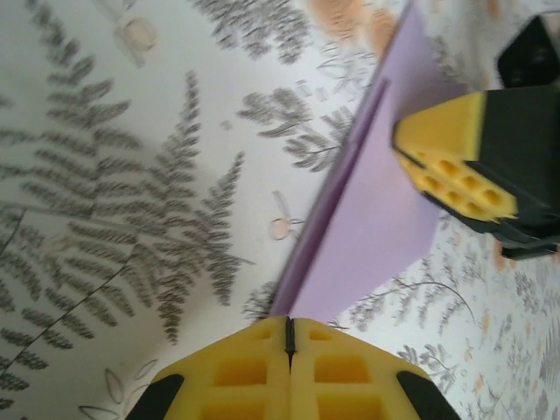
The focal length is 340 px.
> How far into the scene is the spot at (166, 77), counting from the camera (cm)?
9.6 cm.
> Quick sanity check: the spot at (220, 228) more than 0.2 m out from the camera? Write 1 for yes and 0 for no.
0
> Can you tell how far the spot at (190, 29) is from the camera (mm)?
100 mm.
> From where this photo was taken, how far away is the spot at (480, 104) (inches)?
5.8 in.
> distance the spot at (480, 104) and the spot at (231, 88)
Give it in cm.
11.1 cm.
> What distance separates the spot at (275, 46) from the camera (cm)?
12.2 cm.
